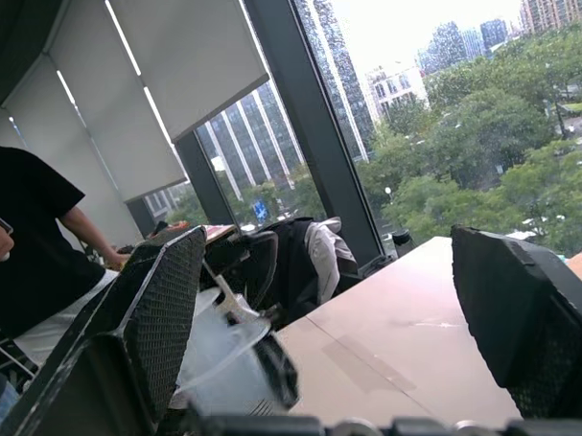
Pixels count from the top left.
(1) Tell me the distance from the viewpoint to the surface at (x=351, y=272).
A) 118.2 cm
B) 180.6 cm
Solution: A
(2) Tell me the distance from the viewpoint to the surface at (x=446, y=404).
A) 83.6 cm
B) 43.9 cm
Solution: B
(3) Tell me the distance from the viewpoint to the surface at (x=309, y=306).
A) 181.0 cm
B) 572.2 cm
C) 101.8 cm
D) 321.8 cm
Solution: C
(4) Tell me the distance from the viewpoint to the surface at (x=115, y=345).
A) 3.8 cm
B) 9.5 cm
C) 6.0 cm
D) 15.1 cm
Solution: C
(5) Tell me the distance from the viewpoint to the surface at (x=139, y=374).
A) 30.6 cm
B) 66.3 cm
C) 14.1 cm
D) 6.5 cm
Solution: D
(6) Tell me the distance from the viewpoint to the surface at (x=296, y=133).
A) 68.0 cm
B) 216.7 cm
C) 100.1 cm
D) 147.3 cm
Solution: D
